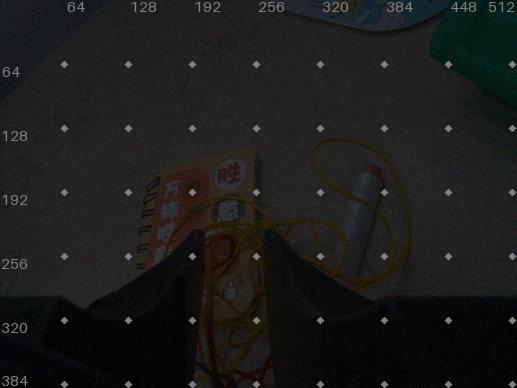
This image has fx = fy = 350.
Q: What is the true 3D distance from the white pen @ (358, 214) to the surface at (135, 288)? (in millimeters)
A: 127 millimeters
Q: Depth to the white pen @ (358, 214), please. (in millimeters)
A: 180 millimeters
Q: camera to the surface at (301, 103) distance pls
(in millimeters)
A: 235 millimeters
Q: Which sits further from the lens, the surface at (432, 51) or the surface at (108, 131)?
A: the surface at (108, 131)
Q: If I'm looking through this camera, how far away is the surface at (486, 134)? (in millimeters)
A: 175 millimeters
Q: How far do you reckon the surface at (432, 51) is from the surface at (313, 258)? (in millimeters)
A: 116 millimeters
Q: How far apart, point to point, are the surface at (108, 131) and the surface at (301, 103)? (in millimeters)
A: 192 millimeters
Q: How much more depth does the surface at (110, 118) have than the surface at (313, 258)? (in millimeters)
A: 152 millimeters
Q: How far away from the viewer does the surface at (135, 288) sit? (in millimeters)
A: 82 millimeters
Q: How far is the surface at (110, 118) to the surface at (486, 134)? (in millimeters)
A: 302 millimeters
